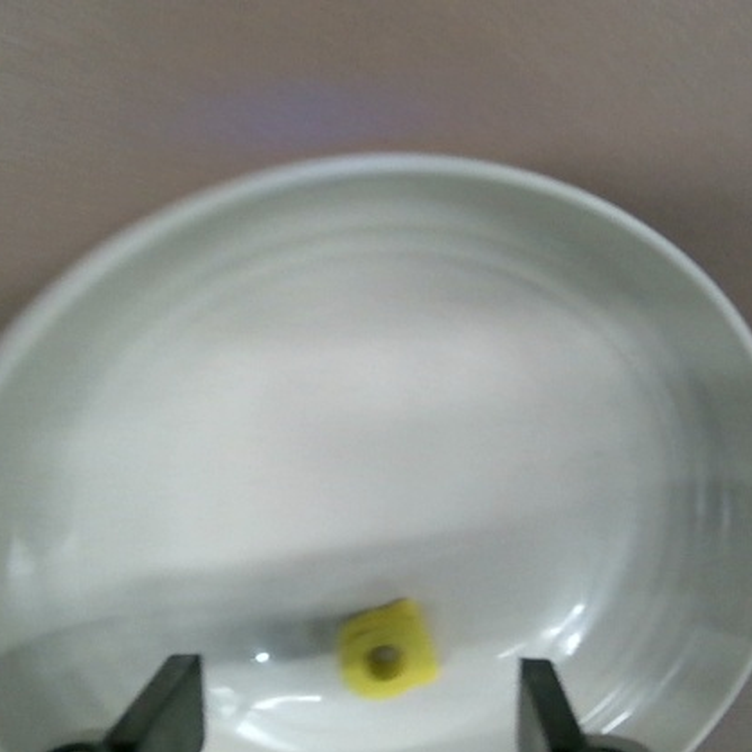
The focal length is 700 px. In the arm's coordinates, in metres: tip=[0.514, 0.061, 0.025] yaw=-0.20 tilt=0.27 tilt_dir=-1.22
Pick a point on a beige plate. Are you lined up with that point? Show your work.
Beige plate: at (65, 360)
Where the gripper would land: (359, 645)
Error right in the image ~ -0.055 m
Error up in the image ~ 0.080 m
Image right, in the arm's axes = (cos(yaw), sin(yaw)) = (cos(-0.20), sin(-0.20)) = (0.980, -0.199)
Image up, in the arm's axes = (-sin(yaw), cos(yaw)) = (0.199, 0.980)
Move = error right * image right + error up * image up = -0.055 * (0.980, -0.199) + 0.080 * (0.199, 0.980) = (-0.038, 0.089) m
Goal = tip + move = (0.514, 0.061) + (-0.038, 0.089) = (0.476, 0.150) m
Length of the move = sqrt((-0.038)**2 + 0.089**2) = 0.097 m
Lined up (within 0.02 m)? 0.097 >= 0.02, so no
